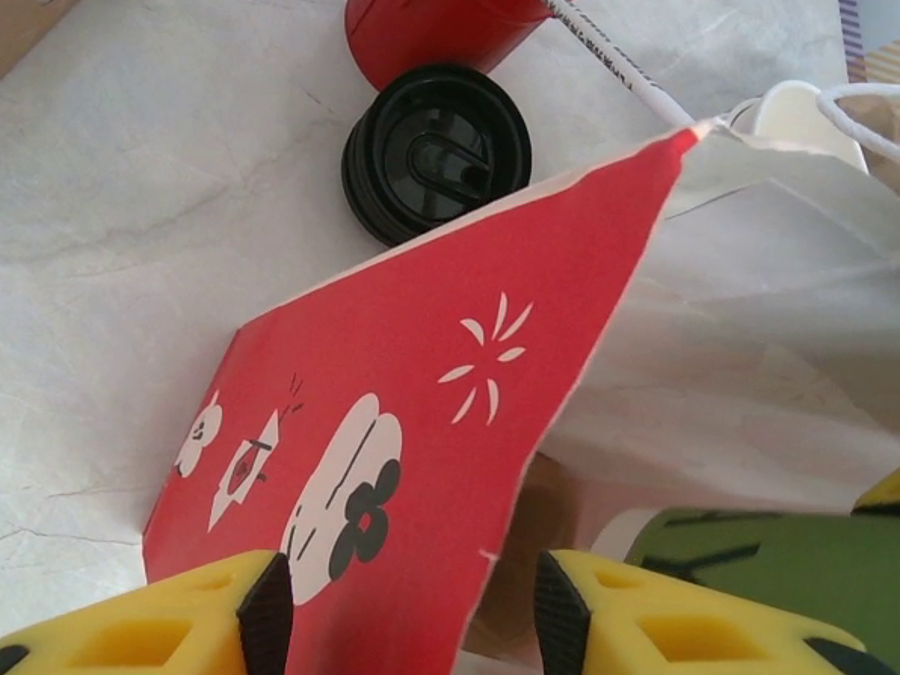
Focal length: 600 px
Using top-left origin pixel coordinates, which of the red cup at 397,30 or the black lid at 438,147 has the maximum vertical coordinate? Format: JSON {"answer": "the black lid"}
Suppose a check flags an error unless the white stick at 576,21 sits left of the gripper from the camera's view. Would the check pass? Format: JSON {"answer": "no"}
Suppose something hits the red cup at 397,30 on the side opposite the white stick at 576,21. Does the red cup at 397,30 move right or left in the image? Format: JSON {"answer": "right"}
